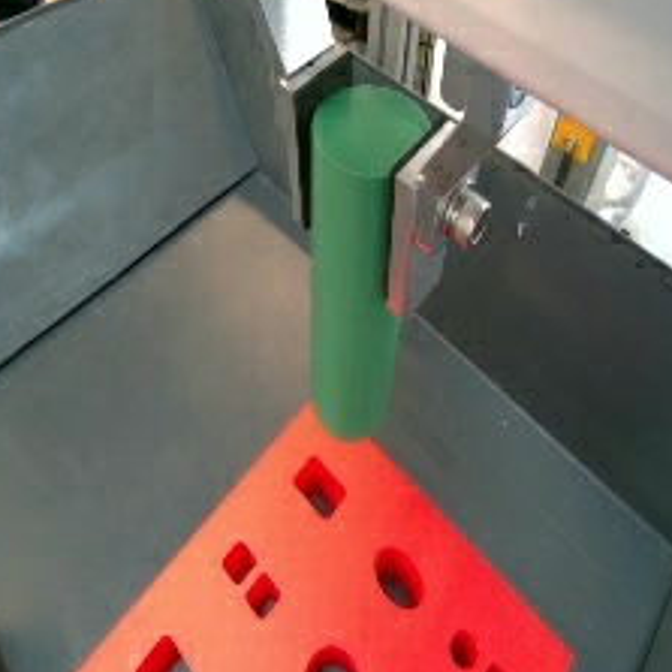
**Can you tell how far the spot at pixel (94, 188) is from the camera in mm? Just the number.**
500

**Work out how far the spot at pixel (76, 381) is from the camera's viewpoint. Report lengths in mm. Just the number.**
454

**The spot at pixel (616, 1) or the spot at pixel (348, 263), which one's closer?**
spot at pixel (616, 1)

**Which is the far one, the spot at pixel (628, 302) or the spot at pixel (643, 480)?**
spot at pixel (643, 480)

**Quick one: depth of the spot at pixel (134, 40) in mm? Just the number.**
501

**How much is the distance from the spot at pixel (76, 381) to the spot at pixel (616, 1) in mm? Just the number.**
492

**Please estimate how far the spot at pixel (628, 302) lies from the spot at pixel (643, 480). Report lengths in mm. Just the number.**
136

